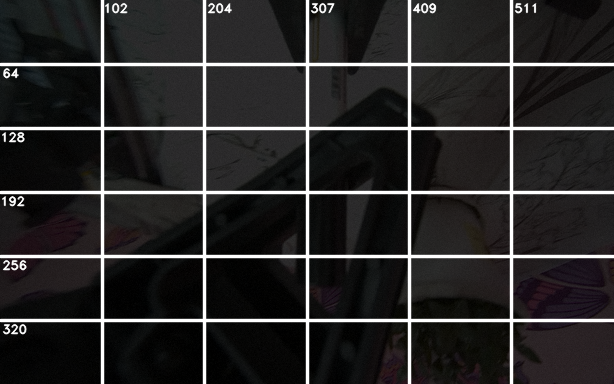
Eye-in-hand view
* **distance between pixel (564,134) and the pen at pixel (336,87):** 0.322m
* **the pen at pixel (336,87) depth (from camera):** 0.060m
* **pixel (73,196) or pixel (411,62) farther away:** pixel (73,196)
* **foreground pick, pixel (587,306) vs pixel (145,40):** pixel (145,40)
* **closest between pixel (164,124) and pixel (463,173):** pixel (463,173)
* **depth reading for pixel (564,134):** 0.229m
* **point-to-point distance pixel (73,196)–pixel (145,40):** 0.191m
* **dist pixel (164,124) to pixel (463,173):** 0.418m
